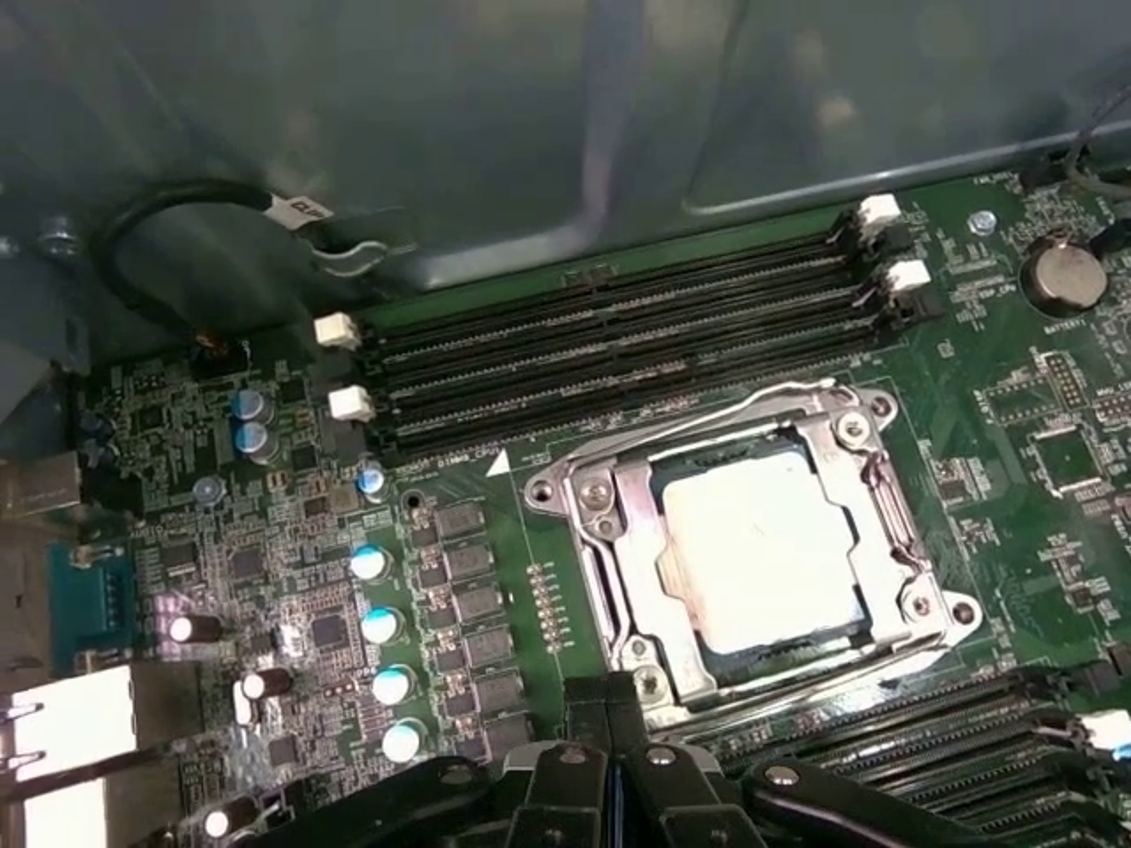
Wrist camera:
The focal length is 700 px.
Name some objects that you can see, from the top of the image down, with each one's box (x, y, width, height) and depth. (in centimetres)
1. green motherboard: [78, 173, 1053, 638], 17.0 cm
2. black cable: [90, 180, 182, 166], 13.6 cm
3. black RAM slot: [380, 233, 459, 120], 19.6 cm
4. black RAM slot: [380, 263, 481, 112], 19.4 cm
5. black RAM slot: [380, 272, 475, 120], 19.1 cm
6. black RAM slot: [392, 293, 469, 129], 18.8 cm
7. black RAM slot: [398, 318, 452, 115], 18.9 cm
8. black RAM slot: [387, 327, 490, 134], 19.0 cm
9. silver CPU processor: [525, 380, 458, 357], 16.9 cm
10. blue-topped capacitor: [232, 389, 42, 35], 17.6 cm
11. blue-topped capacitor: [233, 422, 46, 43], 17.3 cm
12. blue-topped capacitor: [355, 459, 34, 45], 17.1 cm
13. blue-topped capacitor: [350, 544, 42, 37], 16.5 cm
14. blue-topped capacitor: [361, 608, 44, 37], 16.2 cm
15. blue-topped capacitor: [371, 664, 44, 43], 15.8 cm
16. black RAM slot: [721, 670, 341, 102], 16.6 cm
17. black RAM slot: [815, 717, 217, 66], 16.3 cm

